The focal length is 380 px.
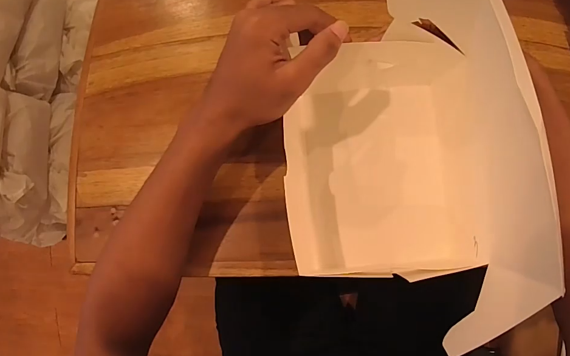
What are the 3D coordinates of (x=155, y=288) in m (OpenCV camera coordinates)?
(-0.112, 0.091, 0.297)

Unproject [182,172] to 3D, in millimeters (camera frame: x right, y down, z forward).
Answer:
(-79, -5, 282)

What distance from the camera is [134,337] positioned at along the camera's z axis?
28.1cm

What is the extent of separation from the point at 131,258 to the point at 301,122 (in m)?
0.192

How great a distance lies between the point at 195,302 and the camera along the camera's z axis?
1.125m

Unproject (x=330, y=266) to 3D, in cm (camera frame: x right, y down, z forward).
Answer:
(3.9, 7.7, 31.9)

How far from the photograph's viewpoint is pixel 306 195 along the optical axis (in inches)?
13.05

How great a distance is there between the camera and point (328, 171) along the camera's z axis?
33.7 cm

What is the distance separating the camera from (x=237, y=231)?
0.336m

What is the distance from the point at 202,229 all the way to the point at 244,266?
53mm

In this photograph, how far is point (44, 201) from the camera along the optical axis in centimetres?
48.7

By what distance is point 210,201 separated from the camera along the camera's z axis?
345 millimetres

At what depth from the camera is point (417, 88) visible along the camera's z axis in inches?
13.02

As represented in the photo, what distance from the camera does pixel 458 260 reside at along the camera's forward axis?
300 mm
